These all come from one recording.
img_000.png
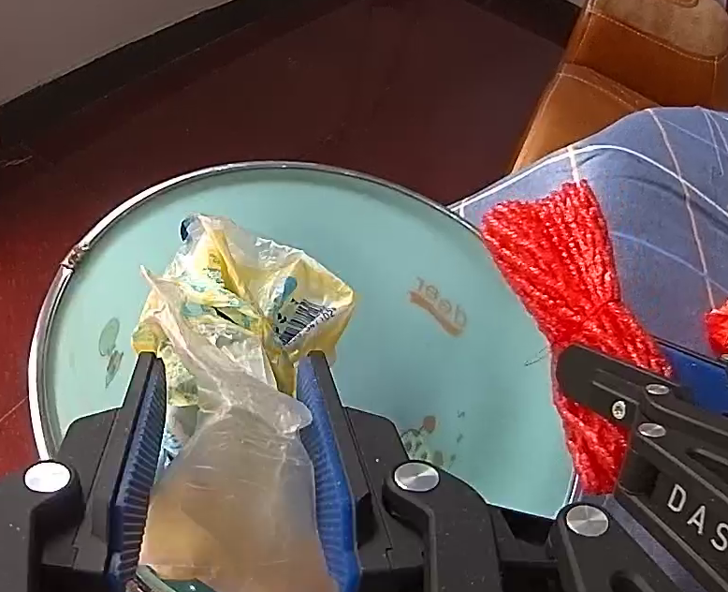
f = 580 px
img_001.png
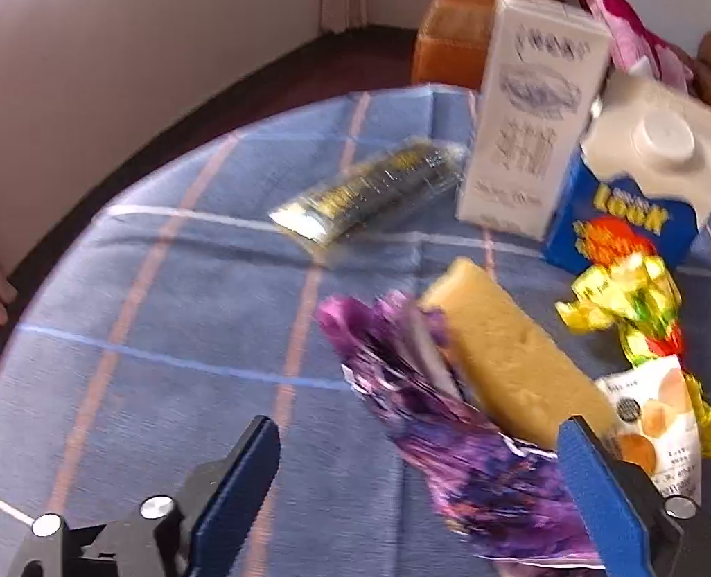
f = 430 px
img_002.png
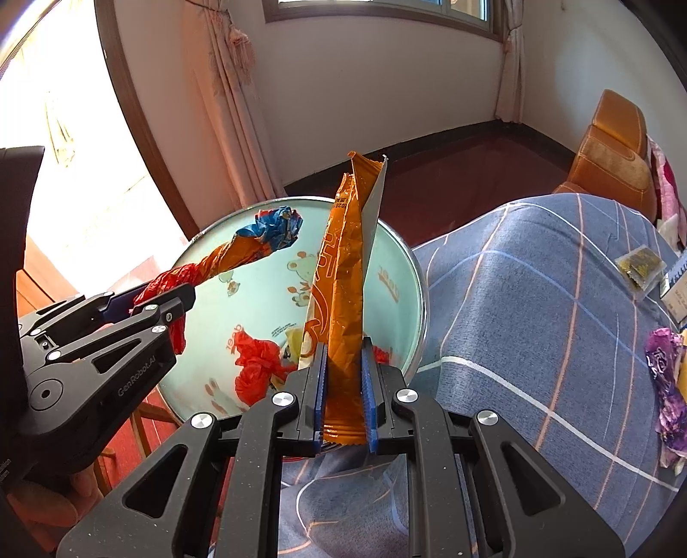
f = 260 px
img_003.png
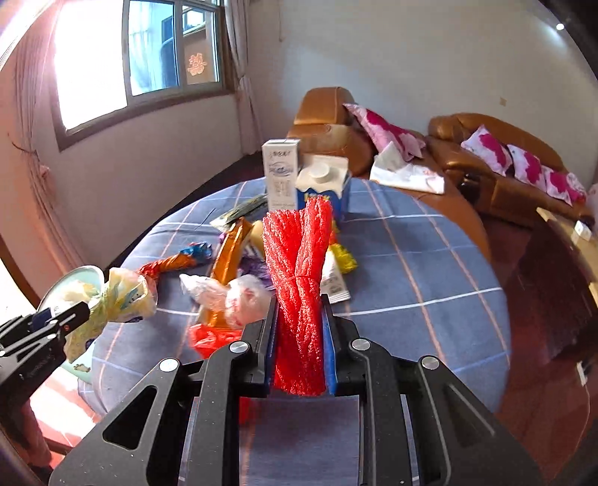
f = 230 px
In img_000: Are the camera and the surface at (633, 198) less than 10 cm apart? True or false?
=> False
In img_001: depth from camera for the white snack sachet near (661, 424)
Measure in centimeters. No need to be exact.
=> 13 cm
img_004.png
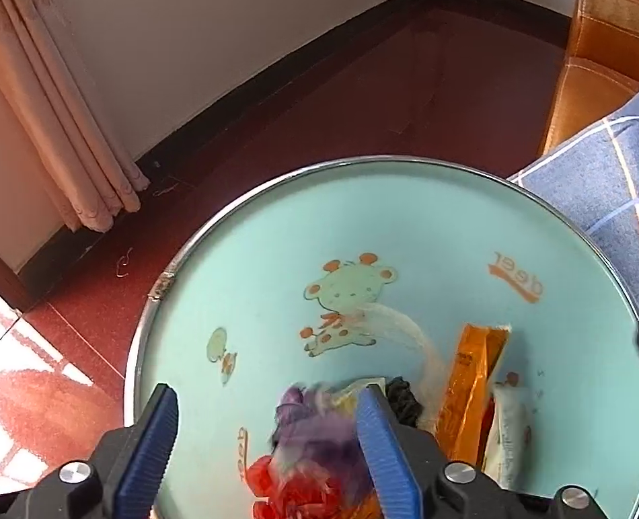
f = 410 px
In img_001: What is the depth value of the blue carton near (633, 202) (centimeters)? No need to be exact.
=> 17 cm
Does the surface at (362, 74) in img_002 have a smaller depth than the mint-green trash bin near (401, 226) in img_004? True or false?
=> False
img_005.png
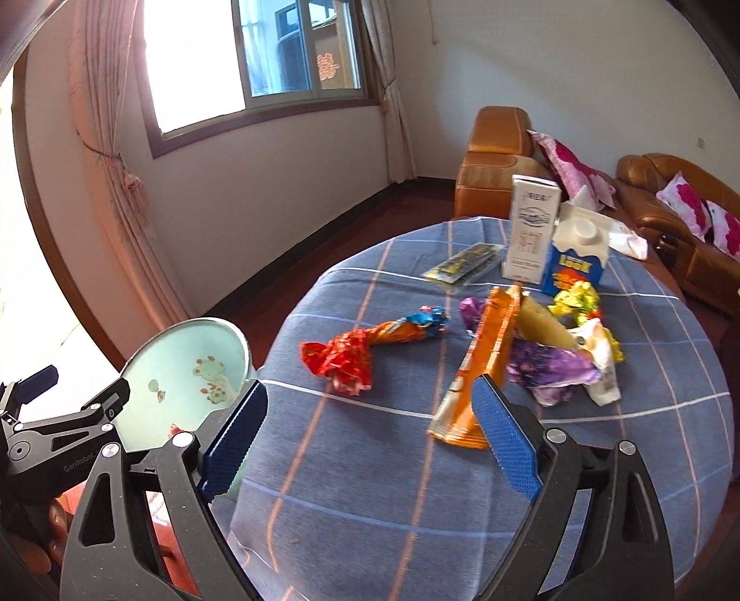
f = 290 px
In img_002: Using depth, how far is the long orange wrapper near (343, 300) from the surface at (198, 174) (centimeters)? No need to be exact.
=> 99 cm
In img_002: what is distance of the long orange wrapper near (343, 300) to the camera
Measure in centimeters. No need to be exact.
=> 12 cm
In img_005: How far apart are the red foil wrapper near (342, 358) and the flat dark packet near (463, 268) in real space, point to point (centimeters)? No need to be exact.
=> 20 cm
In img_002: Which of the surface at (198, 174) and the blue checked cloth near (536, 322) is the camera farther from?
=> The surface at (198, 174)
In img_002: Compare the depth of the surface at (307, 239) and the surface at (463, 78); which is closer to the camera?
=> The surface at (307, 239)
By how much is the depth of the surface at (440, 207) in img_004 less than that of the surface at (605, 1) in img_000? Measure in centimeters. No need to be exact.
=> 79 cm
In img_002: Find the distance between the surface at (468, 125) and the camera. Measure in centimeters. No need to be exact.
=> 158 cm
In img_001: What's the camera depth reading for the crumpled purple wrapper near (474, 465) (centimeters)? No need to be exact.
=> 12 cm
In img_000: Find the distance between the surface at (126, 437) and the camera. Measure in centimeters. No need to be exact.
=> 9 cm
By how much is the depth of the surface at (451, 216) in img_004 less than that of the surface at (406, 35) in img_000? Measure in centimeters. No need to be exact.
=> 168 cm
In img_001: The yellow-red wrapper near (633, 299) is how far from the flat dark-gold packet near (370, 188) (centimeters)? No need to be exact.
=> 15 cm
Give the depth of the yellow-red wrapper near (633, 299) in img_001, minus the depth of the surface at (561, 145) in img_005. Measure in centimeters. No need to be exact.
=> -82 cm
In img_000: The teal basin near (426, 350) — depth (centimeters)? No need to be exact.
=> 33 cm
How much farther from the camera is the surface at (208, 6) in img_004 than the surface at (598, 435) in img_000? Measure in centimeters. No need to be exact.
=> 82 cm
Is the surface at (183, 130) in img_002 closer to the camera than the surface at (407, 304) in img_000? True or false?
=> False
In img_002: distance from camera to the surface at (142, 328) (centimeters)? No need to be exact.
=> 10 cm
